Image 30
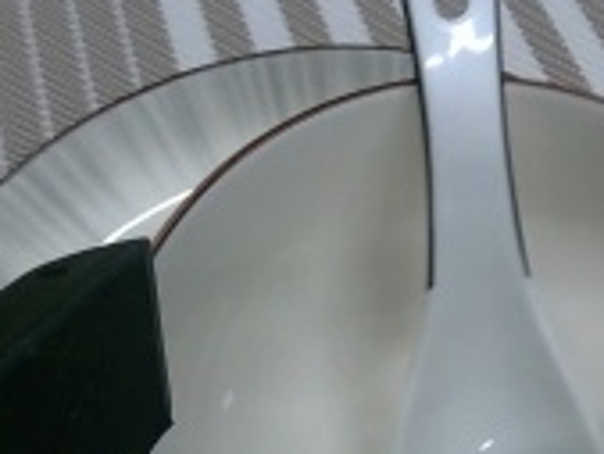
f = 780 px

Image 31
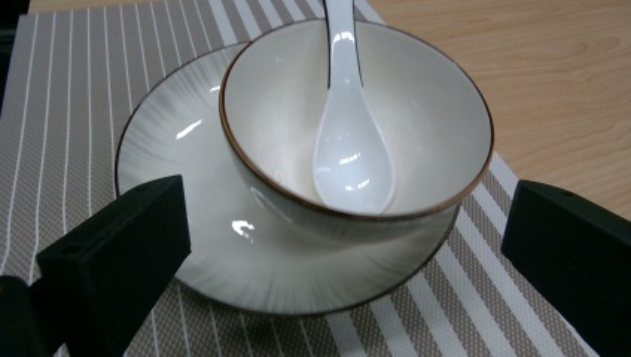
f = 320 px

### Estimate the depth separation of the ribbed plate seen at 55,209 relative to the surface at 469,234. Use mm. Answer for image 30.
54

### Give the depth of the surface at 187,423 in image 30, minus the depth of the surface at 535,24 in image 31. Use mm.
-188

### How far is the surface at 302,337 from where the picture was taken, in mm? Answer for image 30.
151

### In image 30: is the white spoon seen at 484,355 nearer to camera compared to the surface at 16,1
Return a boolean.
True

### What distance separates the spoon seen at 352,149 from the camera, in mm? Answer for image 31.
166

